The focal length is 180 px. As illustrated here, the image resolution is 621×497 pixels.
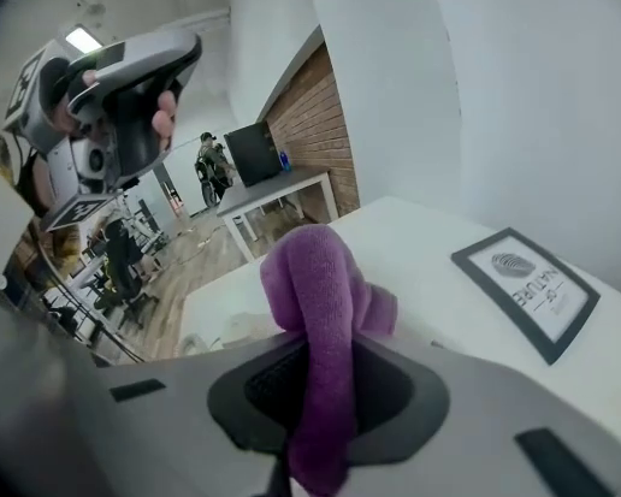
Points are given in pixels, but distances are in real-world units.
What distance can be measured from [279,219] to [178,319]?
1866 mm

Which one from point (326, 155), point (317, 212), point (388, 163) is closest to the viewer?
point (388, 163)

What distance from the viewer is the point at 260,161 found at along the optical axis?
1563mm

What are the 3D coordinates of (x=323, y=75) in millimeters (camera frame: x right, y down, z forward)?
(45, -947, 757)

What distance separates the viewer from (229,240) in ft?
9.168

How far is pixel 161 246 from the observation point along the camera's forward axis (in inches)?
160.23

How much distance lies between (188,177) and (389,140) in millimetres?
5968

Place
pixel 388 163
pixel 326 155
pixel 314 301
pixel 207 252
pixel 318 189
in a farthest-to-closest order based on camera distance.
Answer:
1. pixel 207 252
2. pixel 318 189
3. pixel 326 155
4. pixel 388 163
5. pixel 314 301

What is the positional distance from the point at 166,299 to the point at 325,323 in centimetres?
275.2

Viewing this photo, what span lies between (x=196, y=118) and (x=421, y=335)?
6200 millimetres

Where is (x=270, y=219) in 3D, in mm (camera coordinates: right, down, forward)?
(-651, -459, 2882)

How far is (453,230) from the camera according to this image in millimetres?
299

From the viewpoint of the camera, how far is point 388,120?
378mm

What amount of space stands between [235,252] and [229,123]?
428.1 centimetres

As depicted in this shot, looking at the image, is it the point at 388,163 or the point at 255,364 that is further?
the point at 388,163

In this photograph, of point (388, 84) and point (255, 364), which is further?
point (388, 84)

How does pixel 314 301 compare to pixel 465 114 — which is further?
pixel 465 114

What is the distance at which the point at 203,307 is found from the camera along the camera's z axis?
346 mm

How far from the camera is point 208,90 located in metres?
3.648

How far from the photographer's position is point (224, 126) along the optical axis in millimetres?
4358

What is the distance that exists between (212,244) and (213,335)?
2.996 meters

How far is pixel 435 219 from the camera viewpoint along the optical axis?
0.347 m

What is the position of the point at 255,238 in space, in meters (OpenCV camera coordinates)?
(-0.732, -0.125, 2.397)
